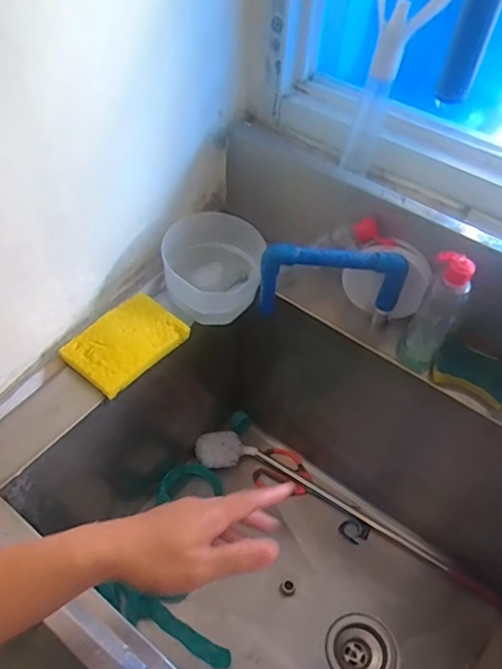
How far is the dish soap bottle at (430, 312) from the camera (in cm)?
63.9
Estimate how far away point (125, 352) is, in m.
0.663
